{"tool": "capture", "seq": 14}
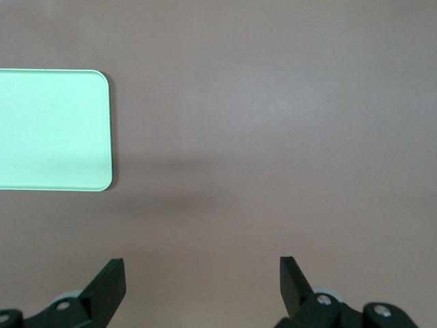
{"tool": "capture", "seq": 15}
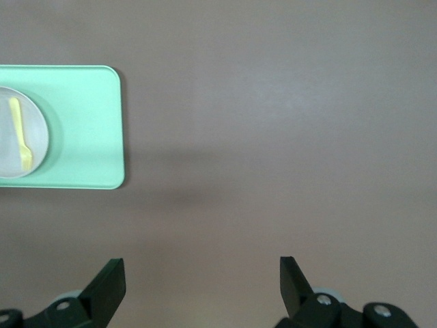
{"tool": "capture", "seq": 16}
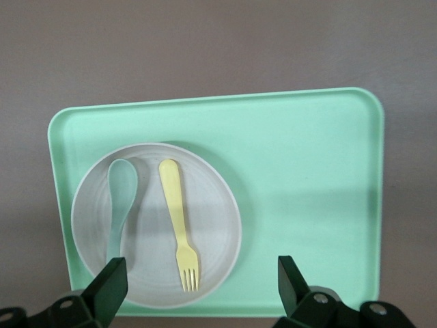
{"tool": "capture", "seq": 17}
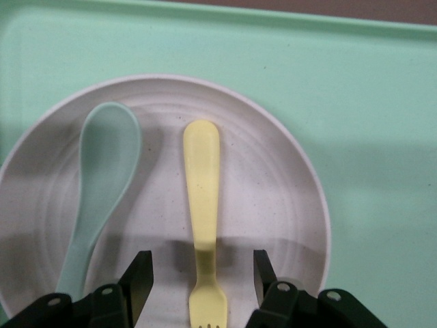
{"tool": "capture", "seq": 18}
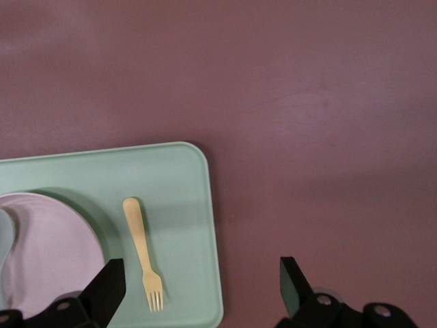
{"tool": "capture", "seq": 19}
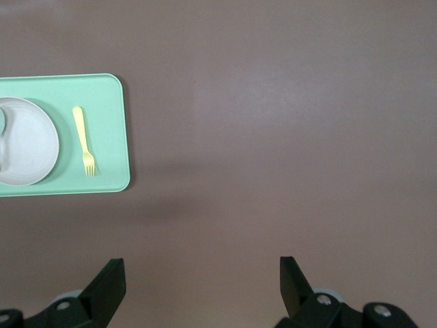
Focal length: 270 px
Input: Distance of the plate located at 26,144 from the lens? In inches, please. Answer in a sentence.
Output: Seen from the camera, the plate located at 26,144 lies at a depth of 23.5 inches.
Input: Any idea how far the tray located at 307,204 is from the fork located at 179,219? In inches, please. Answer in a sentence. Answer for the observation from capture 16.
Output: The vector from the tray located at 307,204 to the fork located at 179,219 has a length of 5.9 inches.
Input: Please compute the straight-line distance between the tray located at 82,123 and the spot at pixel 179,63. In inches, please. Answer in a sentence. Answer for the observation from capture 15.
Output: Taking depth into account, the tray located at 82,123 and the spot at pixel 179,63 are 9.8 inches apart.
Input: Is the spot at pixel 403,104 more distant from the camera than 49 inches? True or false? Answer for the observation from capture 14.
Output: False.
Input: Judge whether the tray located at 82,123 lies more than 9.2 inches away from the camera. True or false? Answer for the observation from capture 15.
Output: True.
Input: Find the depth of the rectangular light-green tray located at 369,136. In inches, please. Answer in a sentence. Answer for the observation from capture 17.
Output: As far as I can tell, the rectangular light-green tray located at 369,136 is 6.8 inches from the camera.
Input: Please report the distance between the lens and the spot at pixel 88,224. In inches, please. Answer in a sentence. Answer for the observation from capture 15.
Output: The camera sees the spot at pixel 88,224 at a depth of 24.3 inches.
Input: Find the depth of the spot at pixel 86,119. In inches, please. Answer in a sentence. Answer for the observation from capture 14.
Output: The estimated depth of the spot at pixel 86,119 from the camera is 22.9 inches.
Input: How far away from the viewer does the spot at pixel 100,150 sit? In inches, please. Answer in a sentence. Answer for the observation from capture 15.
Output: The spot at pixel 100,150 has a depth from the camera of 22.9 inches.
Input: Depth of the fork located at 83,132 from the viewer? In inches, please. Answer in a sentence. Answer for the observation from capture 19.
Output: The fork located at 83,132 appears at a camera distance of 23.4 inches.
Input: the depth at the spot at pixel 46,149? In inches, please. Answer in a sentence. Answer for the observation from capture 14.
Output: From where the picture was taken, the spot at pixel 46,149 is about 23.3 inches away.
